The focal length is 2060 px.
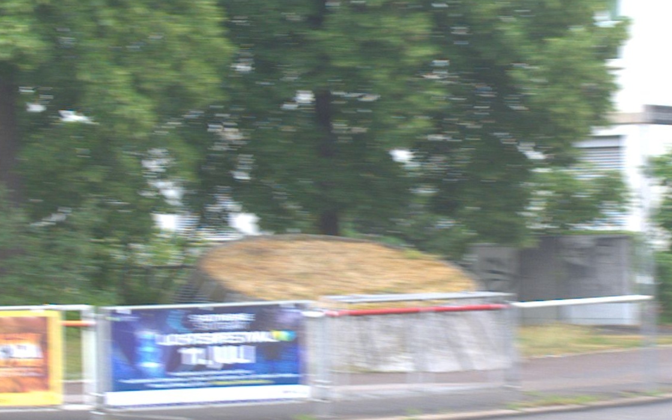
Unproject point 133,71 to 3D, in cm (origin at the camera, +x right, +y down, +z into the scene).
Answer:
(-234, -159, 2377)

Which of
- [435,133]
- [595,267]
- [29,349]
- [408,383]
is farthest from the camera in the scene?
[595,267]

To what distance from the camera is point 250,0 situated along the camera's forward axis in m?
30.6

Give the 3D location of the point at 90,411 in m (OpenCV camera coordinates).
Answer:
(-2.23, 1.83, 18.64)

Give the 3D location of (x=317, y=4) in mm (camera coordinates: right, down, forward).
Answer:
(-275, -2990, 30251)

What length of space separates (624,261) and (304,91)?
6.87 metres

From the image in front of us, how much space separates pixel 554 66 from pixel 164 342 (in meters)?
12.9

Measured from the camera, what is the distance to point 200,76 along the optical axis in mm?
25803

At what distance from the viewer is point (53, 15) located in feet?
87.8

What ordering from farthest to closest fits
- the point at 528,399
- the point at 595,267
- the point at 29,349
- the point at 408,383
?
the point at 595,267
the point at 408,383
the point at 528,399
the point at 29,349

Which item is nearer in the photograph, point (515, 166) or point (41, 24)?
point (41, 24)

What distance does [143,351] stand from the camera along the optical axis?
18.2 metres

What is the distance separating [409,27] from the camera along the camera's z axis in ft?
97.1

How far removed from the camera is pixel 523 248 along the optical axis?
3466 cm

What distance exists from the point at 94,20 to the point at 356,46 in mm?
7059

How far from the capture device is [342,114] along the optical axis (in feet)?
106

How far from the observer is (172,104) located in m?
27.4

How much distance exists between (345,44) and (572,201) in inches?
279

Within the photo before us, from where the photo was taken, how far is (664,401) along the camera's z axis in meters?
20.3

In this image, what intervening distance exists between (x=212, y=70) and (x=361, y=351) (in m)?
4.72

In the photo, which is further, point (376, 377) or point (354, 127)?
point (354, 127)

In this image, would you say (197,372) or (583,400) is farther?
(583,400)

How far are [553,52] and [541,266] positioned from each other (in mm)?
5523
